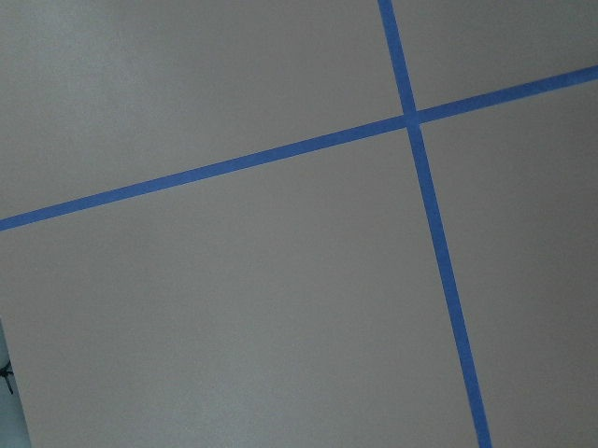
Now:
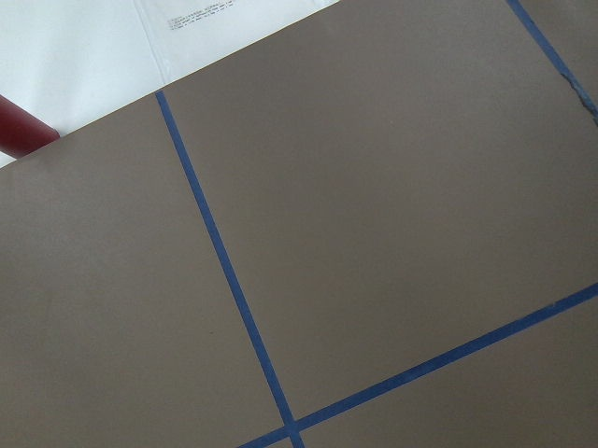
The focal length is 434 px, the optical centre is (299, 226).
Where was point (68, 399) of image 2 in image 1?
[138, 52]
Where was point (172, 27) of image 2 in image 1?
out of view
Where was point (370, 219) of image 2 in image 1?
out of view
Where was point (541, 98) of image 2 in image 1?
out of view
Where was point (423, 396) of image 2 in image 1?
[583, 107]
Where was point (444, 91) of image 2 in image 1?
out of view
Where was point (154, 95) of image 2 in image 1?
out of view
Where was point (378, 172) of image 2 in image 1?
out of view
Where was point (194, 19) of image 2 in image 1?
out of view
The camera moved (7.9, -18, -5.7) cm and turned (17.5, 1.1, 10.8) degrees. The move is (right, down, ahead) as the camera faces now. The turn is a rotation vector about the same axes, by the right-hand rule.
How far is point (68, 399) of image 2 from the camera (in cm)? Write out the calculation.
Same point in image 1: (138, 52)
Lens distortion: small
With the camera's turn undone = (138, 52) rotated by (-17.5, -1.1, -10.8) degrees = (122, 223)
Shift in y = 223 - 399 = -176 px
Pixels from centre = 223 - 226 = -3 px
Depth = (focal length · move down - pixels from centre · move ahead) / shift = (434 · (-18) - (-3) · (-5.7)) / (-176) = (-7812 - 17.1) / (-176) = -7829.1 / (-176) = 44.5 cm
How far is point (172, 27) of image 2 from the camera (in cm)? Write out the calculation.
Same point in image 1: out of view, so can't triangulate
Depth by eye ≈ 65.6 cm
